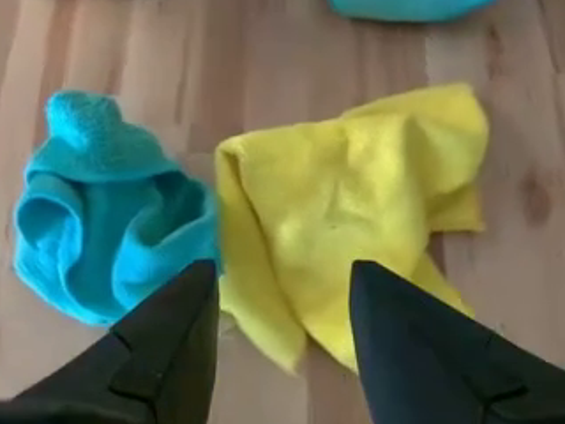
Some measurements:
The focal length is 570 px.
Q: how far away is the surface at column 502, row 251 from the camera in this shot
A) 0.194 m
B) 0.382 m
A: B
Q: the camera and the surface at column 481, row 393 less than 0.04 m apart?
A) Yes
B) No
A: B
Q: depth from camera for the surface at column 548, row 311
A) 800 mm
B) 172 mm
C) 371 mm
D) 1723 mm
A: C
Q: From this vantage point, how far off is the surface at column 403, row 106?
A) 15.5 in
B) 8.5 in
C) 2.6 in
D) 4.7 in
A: A
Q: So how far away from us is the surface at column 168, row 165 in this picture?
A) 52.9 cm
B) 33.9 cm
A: B
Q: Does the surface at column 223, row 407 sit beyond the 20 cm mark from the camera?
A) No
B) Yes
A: B
